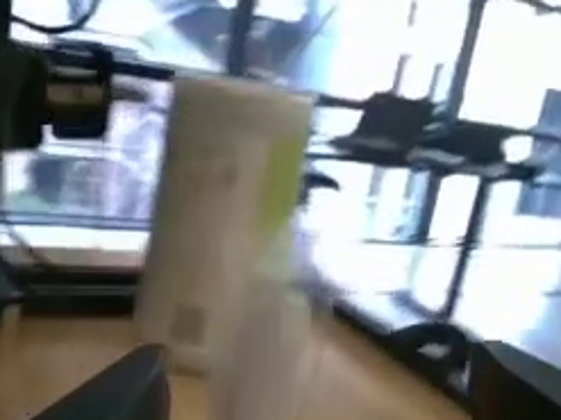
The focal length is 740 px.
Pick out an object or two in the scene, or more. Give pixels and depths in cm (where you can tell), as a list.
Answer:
- wrapped toothbrush (246, 400)
- white container (219, 207): 51.9 cm

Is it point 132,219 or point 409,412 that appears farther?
point 132,219

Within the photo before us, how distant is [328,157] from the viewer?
259.5 cm

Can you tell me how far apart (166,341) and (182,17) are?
316.1 centimetres

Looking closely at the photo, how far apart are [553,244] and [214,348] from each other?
15.563ft

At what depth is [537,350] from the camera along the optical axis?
10.590 ft

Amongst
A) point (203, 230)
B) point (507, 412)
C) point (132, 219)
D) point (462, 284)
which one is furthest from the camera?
point (462, 284)

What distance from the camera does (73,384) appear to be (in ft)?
1.62

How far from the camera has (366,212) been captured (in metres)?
3.93

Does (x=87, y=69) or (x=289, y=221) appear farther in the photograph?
(x=289, y=221)

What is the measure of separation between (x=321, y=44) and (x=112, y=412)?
386.7 centimetres

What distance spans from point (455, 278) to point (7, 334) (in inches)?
123.90

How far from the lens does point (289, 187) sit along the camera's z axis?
1.770 ft

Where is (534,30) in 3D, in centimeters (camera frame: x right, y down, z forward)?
(147.9, -104.3, 437.4)

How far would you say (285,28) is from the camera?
3.74 m

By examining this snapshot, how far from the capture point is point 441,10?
4.08m

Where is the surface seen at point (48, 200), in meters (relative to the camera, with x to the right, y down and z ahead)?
(-1.005, -0.038, 3.168)

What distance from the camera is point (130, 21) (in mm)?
3429
